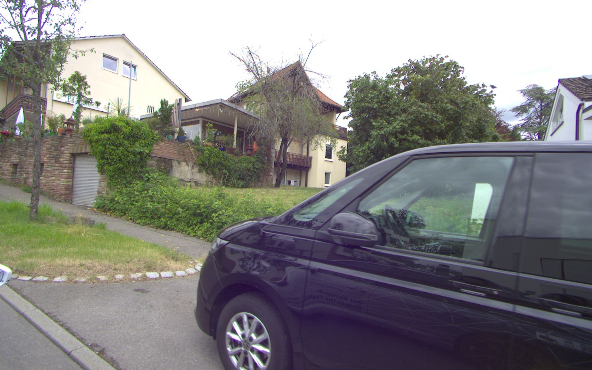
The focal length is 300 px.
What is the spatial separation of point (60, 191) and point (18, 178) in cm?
471

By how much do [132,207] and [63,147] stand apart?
6.18 m

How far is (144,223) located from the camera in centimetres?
884

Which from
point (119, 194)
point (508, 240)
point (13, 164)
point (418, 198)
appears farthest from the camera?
point (13, 164)

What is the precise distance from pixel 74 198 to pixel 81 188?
0.58 m

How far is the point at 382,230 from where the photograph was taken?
1.90m

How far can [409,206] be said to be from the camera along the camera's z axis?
329 centimetres

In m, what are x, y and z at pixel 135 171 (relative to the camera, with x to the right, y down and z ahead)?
(-5.85, -0.76, 10.98)

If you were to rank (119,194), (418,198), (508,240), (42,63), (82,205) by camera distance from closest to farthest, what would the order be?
(508,240)
(418,198)
(42,63)
(119,194)
(82,205)

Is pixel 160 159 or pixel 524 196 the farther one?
pixel 160 159

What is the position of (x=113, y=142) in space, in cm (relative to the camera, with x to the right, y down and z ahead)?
(-626, -164, 1033)

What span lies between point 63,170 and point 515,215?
15357mm

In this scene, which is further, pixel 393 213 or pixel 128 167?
pixel 128 167

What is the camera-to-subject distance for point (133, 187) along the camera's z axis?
1090 centimetres

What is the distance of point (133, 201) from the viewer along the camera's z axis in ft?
33.5

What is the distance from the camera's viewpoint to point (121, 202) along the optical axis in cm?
963

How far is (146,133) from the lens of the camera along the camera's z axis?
37.1ft

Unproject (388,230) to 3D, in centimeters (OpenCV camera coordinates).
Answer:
(55, 22, 184)

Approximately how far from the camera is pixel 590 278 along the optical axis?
2.24 metres

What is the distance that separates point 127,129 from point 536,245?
462 inches

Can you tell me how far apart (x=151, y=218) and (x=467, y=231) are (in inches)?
355

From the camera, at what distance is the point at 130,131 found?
10689 mm
